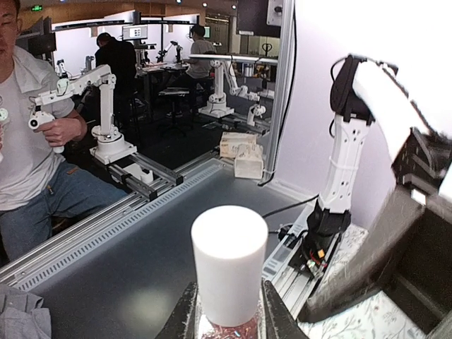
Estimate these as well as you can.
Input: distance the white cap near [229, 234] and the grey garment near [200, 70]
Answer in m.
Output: 3.34 metres
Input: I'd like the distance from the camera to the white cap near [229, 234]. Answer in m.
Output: 0.07 metres
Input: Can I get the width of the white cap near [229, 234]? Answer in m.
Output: 0.02 metres
